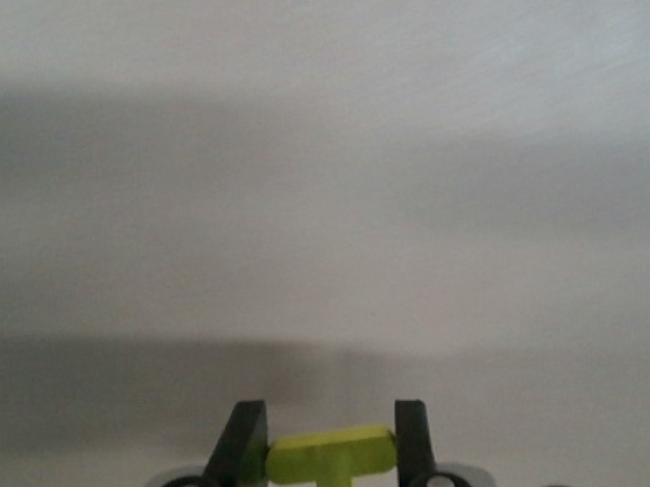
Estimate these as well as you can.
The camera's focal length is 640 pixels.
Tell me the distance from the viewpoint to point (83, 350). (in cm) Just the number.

20.5

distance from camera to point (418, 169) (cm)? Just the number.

19.6

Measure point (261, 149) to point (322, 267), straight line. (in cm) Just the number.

4.1

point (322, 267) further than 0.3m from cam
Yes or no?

No.

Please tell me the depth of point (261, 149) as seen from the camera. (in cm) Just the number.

19.3

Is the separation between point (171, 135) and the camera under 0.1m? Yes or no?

No.

